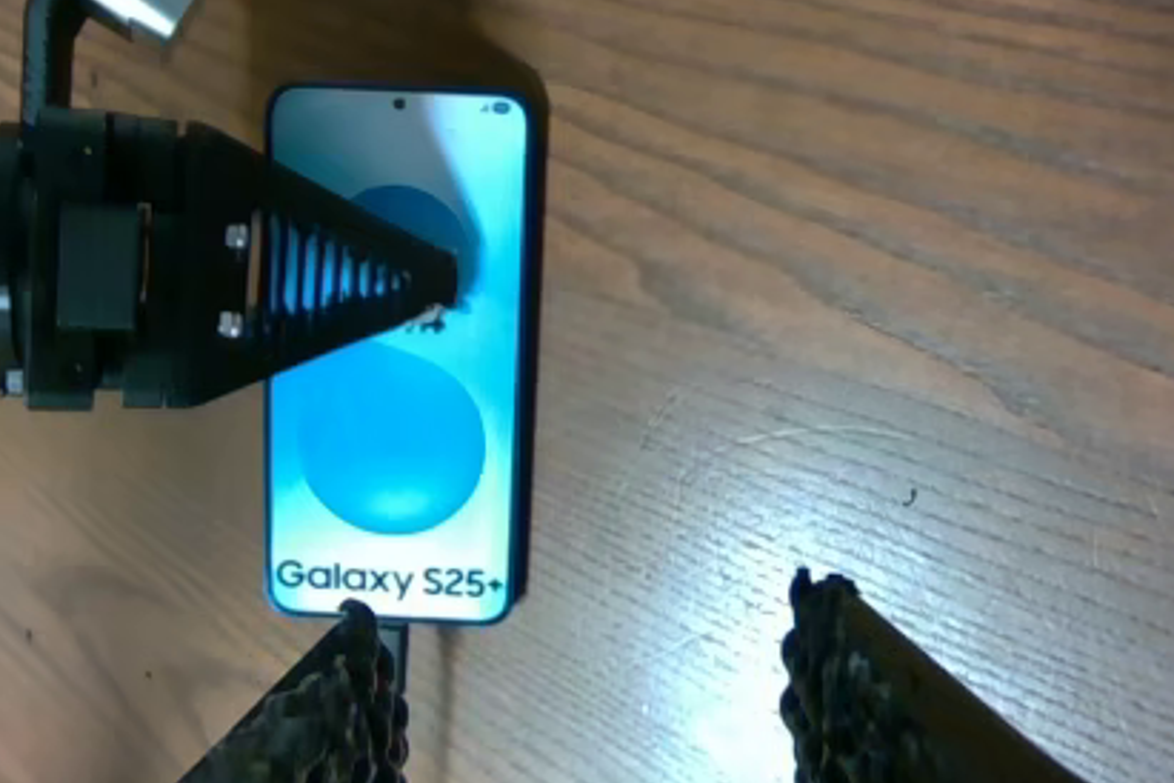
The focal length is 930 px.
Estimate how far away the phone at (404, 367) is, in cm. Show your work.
Actual size ≈ 15.6 cm
Edge pixels: (404, 90), (404, 618)
Size in the image = 618 - 90 = 528 px
Depth = focal length · actual size / size in the image = 930 · 15.6 / 528 = 27.5 cm
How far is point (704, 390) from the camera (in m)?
0.244
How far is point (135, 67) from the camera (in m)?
0.357
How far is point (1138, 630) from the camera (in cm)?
19.6
